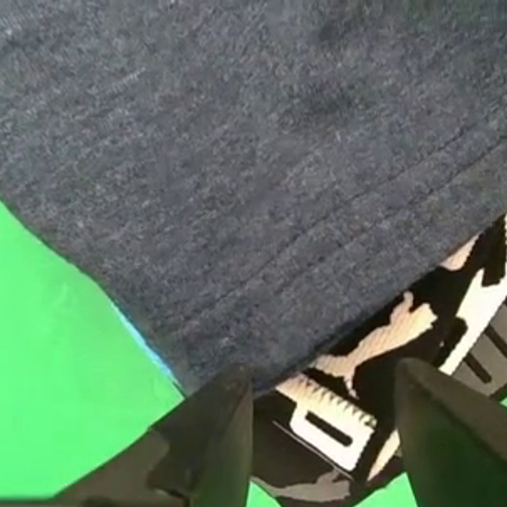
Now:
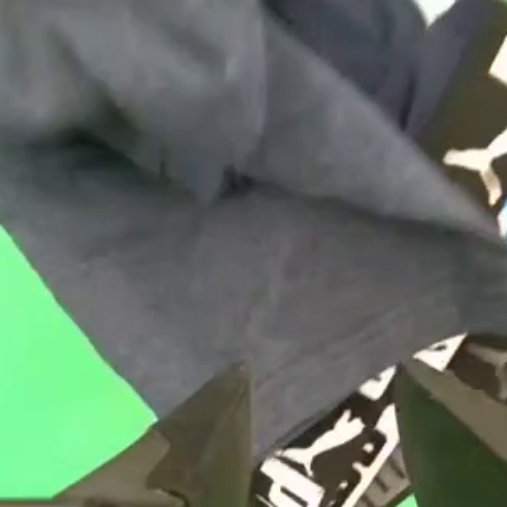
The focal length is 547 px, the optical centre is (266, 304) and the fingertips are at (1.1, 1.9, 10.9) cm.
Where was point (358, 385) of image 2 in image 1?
[422, 264]
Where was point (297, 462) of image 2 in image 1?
[333, 375]
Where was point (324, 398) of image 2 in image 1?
[373, 290]
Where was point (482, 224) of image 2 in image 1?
out of view
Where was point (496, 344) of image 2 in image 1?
out of view
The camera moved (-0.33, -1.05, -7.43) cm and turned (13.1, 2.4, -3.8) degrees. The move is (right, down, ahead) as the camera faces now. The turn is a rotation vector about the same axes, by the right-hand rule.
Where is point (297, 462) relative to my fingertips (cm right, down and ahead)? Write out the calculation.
Match in image 1: (333, 375)
Lens distortion: small
With the camera's turn undone = (333, 375) rotated by (-13.1, -2.4, 3.8) degrees = (304, 512)
Parallax in y = 512 − 462 = 50 px
Pixels from centre = 512 − 304 = 208 px
Depth = (focal length × move down − pixels from centre × move ahead) ÷ parallax = (547 × (-1.05) − 208 × (-7.43)) ÷ 50 = (-574.35 − (-1545.44)) ÷ 50 = 971.09 ÷ 50 = 19.4 cm
Right of the camera = (x − centre x) × depth ÷ focal length = (297 − 266) × 19.4 ÷ 547 = 1.1 cm
Down from the camera = (y − centre y) × depth ÷ focal length = (462 − 304) × 19.4 ÷ 547 = 5.6 cm
From the fingertips = (right, down, depth) − fingertips = (1.1, 5.6, 19.4) − (1.1, 1.9, 10.9) = (0.0, 3.7, 8.5) cm
Between the fingers? no
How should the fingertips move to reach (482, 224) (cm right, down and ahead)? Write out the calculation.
Match in image 1: out of view, so can't triangulate
Depth by eye ≈ 17.5 cm
Right of the camera = (x − centre x) × depth ÷ focal length = (482 − 266) × 17.5 ÷ 547 = 6.9 cm
Down from the camera = (y − centre y) × depth ÷ focal length = (224 − 304) × 17.5 ÷ 547 = -2.6 cm
From the fingertips = (right, down, depth) − fingertips = (6.9, -2.6, 17.5) − (1.1, 1.9, 10.9) = (5.8, -4.5, 6.6) cm
Between the fingers? no
